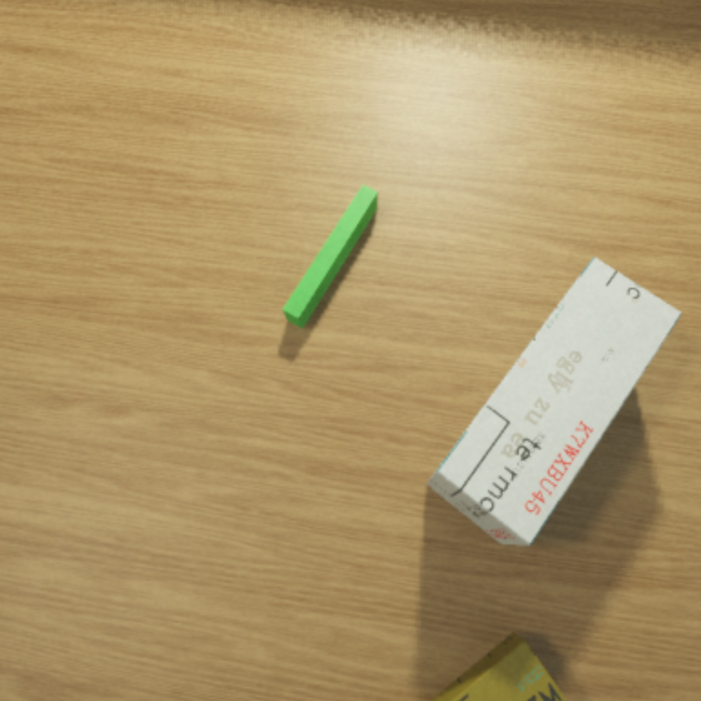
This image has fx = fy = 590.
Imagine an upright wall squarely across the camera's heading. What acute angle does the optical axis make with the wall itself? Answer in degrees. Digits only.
17
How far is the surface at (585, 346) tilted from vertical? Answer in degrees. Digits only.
90
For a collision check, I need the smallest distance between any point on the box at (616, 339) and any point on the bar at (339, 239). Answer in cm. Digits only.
12.4
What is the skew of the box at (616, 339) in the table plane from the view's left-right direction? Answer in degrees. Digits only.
51
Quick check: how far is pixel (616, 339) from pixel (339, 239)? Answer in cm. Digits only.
18.3
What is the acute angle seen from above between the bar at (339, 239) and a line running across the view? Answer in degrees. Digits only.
61
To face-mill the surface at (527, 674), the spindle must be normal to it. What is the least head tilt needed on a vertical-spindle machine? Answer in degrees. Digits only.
0
